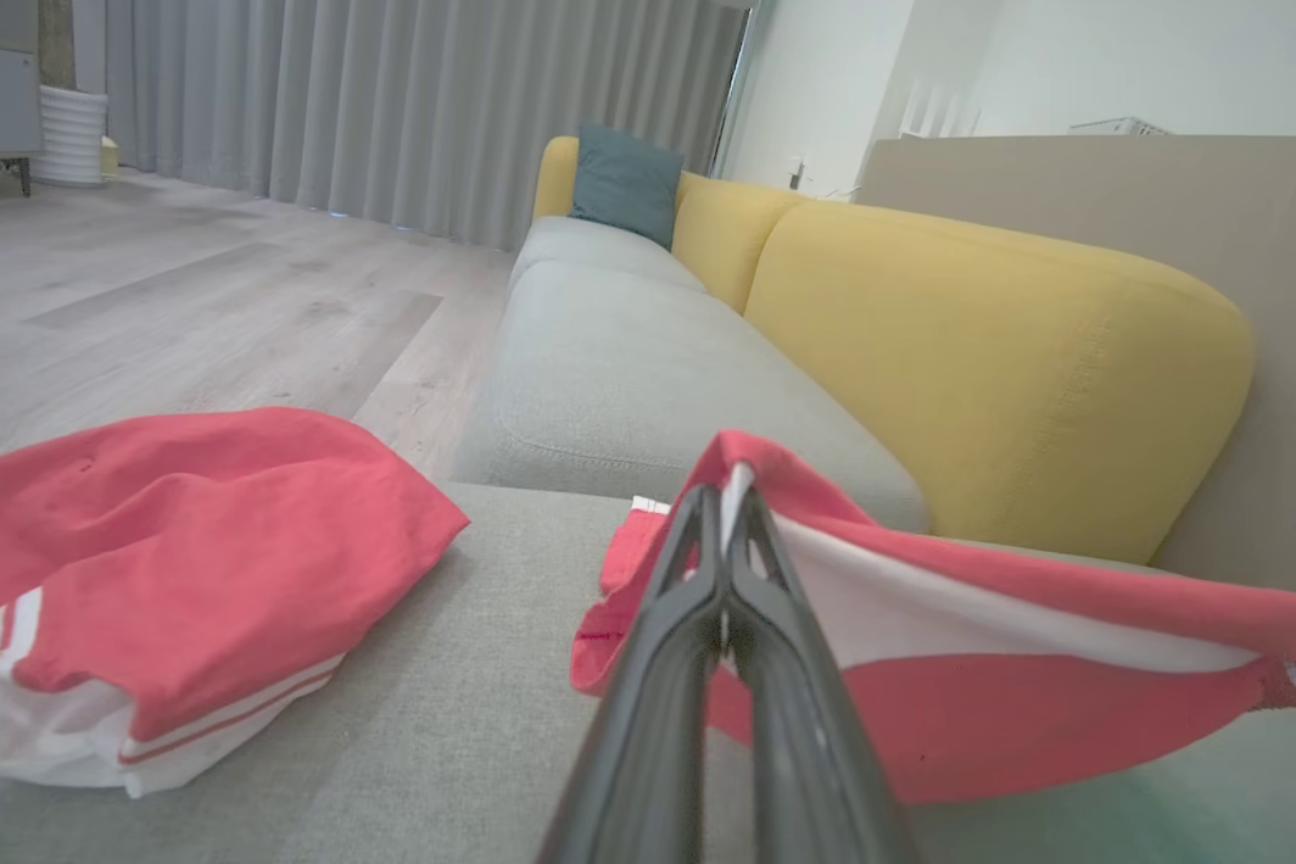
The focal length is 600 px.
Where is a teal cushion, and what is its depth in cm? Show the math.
Location: (624, 180)
Edges: (577, 166), (675, 200)
Apparent span = √((675 - 577)² + (200 - 166)²) = 104 px
Actual span ≈ 44.1 cm
Distance from the camera = focal length × actual span / apparent span = 600 × 44.1 / 104 = 254.4 cm
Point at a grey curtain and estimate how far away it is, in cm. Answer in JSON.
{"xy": [402, 98], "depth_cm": 304.1}
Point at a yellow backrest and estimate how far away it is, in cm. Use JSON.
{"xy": [989, 377], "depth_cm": 75.7}
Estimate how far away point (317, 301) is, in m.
1.805
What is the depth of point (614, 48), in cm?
319.3
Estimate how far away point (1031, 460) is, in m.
0.702
